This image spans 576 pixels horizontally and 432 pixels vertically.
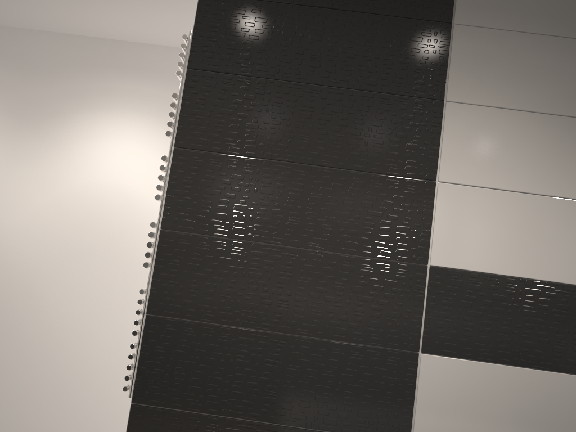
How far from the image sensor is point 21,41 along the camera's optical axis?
300 centimetres

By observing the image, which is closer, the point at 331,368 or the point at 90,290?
the point at 331,368

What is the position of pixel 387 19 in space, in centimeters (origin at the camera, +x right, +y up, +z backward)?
(35, 62, -173)

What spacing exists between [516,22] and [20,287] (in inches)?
109

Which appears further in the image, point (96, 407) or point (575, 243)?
point (96, 407)

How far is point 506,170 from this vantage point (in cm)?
166

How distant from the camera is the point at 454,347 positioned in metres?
1.59

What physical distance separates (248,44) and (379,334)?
107cm

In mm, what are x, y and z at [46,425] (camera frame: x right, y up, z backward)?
(-1320, -1235, -2725)

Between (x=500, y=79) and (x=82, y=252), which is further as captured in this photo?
(x=82, y=252)

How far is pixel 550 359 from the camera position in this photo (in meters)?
1.59

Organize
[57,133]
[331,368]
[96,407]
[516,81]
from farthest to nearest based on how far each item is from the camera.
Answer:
[57,133]
[96,407]
[516,81]
[331,368]

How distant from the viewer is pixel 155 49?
2986 millimetres

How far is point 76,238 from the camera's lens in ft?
9.35

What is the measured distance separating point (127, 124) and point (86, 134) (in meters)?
0.25

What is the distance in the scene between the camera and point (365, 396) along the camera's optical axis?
5.18 feet

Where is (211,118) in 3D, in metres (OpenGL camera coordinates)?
(-0.26, 0.27, -1.70)

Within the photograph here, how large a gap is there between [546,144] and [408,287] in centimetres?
67

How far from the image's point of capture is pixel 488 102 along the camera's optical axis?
5.55 feet

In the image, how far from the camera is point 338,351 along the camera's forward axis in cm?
160

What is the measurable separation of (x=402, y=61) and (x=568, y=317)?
3.28 ft

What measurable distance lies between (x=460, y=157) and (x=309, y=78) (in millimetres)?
576

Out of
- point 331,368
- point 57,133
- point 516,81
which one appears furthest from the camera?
point 57,133
